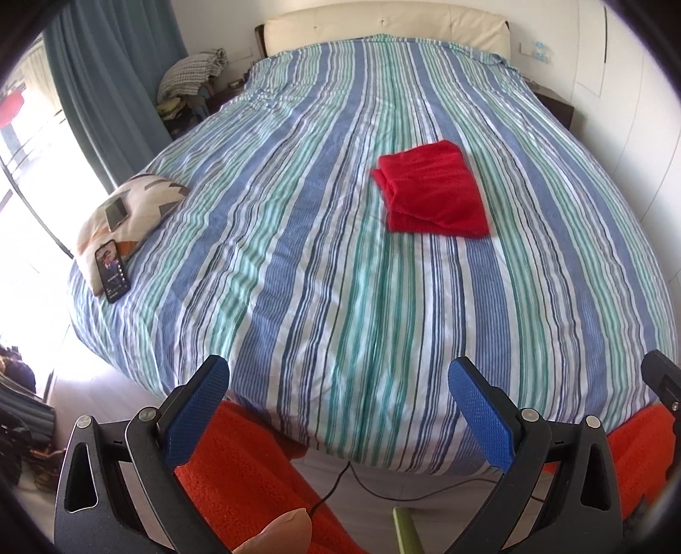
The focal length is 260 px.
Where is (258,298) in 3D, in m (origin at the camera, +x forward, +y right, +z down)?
(0.387, -0.117, 0.024)

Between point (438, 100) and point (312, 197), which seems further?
point (438, 100)

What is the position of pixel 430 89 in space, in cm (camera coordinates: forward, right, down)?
(87.9, 42.0, -86.0)

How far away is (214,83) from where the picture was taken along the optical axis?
1615 millimetres

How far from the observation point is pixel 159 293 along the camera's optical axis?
0.424 meters

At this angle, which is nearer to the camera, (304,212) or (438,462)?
(438,462)

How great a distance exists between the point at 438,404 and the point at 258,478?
22.4cm

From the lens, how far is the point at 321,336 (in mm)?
343

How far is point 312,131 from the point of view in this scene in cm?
69.9

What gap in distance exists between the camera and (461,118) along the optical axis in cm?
66.4

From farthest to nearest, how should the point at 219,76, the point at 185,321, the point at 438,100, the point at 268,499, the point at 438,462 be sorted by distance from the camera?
the point at 219,76 > the point at 438,100 > the point at 185,321 > the point at 438,462 > the point at 268,499

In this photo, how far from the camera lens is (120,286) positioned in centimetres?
45.5

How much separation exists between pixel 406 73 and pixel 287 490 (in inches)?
60.58

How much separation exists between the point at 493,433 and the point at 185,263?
538 millimetres

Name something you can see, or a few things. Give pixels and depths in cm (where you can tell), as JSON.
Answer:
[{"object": "patterned cushion", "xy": [131, 209], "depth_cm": 54.7}, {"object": "cream headboard", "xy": [383, 21]}, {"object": "red folded garment", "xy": [432, 189], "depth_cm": 42.6}, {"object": "thin black cable", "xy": [383, 497]}, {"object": "orange fabric", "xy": [238, 477]}, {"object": "bed", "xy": [340, 298], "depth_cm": 36.9}]

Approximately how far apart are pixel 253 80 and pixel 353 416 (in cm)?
199.2

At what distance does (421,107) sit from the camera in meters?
0.761

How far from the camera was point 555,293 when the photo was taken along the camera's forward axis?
316mm
